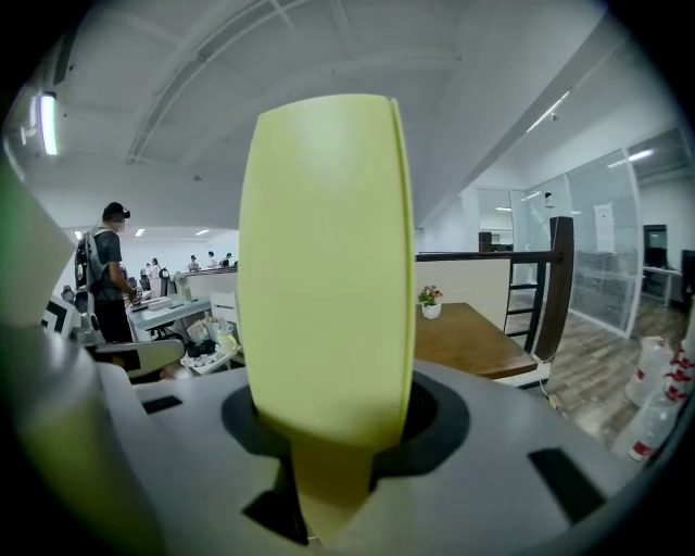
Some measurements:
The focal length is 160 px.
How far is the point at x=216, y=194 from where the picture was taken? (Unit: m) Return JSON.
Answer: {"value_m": 3.38}
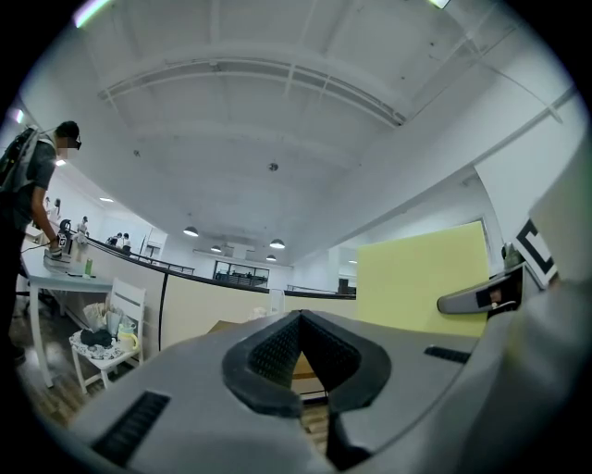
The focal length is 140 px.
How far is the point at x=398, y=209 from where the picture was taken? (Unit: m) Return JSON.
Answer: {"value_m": 1.56}
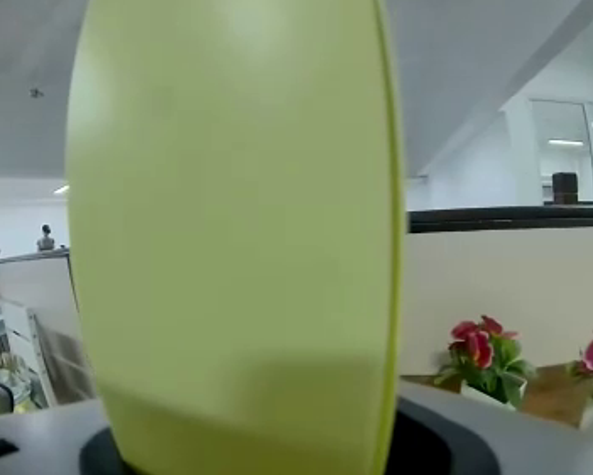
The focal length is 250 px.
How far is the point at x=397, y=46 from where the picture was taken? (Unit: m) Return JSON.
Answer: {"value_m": 2.76}
